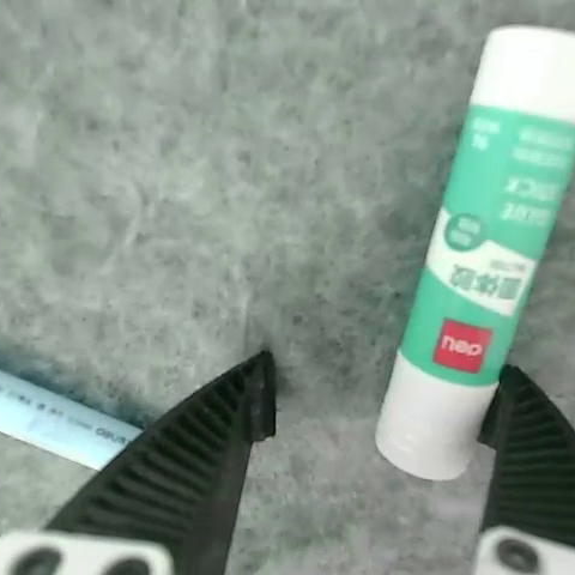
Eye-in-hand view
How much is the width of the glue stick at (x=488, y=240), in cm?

2.0 centimetres

